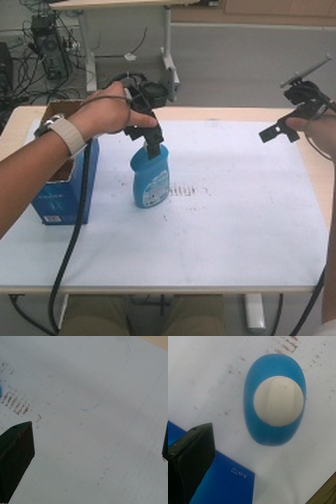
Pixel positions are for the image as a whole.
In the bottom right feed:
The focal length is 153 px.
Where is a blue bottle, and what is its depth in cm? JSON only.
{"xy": [274, 400], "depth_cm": 9.2}
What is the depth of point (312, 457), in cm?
32.1
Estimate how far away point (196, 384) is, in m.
0.279
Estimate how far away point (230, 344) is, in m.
0.266
